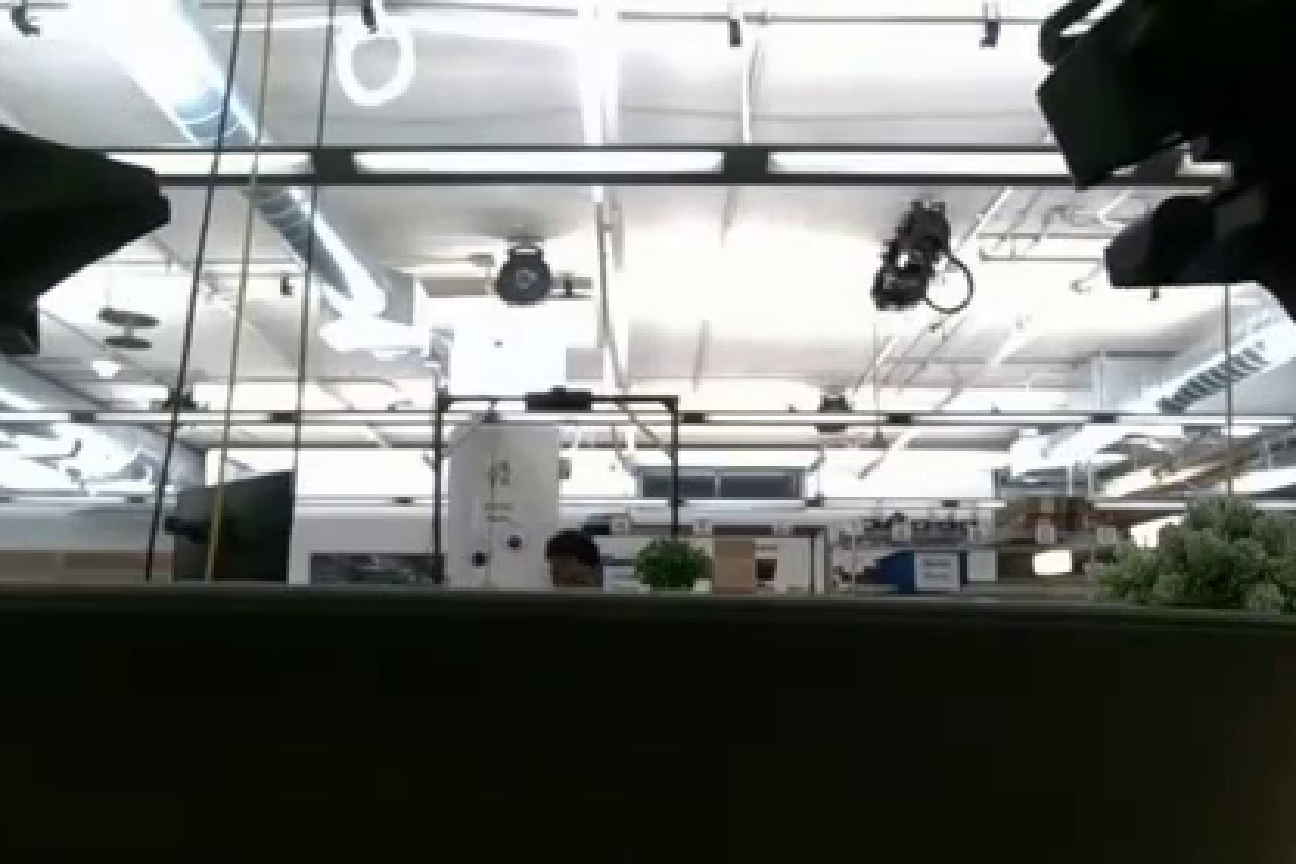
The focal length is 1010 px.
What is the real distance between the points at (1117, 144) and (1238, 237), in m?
0.056
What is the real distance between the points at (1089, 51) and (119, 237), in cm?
37.7
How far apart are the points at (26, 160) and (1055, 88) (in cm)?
37.2
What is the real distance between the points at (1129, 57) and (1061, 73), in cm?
2.7
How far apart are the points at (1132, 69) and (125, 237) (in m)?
0.388
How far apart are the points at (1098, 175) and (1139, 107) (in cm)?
4.1
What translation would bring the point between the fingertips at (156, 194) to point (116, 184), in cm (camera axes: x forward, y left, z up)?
-2.0, 0.7, -0.3
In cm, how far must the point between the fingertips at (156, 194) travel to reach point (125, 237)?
2.5
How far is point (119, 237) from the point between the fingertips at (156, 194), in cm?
2.5
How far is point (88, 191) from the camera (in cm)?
40.2
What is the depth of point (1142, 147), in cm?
28.8
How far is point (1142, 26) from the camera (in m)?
0.248
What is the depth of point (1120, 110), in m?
0.264
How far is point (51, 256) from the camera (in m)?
0.427
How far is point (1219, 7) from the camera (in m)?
0.236
